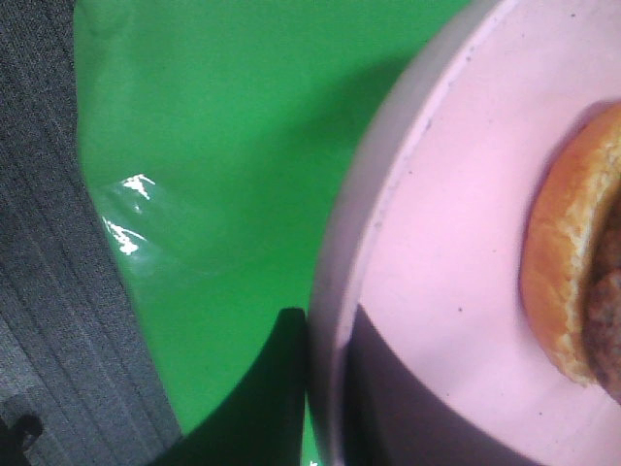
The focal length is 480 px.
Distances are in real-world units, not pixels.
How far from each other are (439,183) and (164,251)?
0.424ft

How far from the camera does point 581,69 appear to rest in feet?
0.458

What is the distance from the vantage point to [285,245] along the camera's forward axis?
0.792 ft

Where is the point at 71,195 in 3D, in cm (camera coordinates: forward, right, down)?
(90.7, -44.3, -3.6)

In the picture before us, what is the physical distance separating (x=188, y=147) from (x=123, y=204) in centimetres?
3.5

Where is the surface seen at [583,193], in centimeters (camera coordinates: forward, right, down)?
(14.3, 8.0, -0.6)

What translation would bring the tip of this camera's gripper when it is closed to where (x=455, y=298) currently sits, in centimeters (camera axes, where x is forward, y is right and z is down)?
(2.4, 4.3, -0.7)

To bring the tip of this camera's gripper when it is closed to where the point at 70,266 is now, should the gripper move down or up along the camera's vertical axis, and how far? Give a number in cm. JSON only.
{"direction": "down", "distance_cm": 6.8}

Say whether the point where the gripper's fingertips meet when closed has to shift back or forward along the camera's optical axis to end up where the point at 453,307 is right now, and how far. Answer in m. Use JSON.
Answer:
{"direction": "forward", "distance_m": 0.025}

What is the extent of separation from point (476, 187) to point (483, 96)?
0.027m

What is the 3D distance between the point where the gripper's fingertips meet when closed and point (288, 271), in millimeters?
127

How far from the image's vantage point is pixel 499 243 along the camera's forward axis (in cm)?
15.2

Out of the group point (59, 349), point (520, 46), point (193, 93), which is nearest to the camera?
point (520, 46)

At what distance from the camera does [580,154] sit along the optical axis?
0.148 m

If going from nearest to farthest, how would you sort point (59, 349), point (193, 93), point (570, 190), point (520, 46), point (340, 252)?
point (340, 252) → point (520, 46) → point (570, 190) → point (193, 93) → point (59, 349)

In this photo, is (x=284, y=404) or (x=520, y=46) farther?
(x=520, y=46)

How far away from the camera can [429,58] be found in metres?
0.097

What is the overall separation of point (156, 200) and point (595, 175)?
0.159 m

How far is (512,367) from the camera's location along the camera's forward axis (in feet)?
0.526

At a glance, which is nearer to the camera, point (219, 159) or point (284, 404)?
point (284, 404)

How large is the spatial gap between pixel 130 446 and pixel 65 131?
74.0 centimetres

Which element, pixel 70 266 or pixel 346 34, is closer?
pixel 346 34

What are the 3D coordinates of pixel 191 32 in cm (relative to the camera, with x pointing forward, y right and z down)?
(18.9, -4.6, -7.1)

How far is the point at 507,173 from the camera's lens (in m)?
0.145

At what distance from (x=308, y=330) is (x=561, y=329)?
8.9 cm

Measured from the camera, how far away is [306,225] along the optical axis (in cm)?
24.3

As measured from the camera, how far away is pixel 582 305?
0.145 m
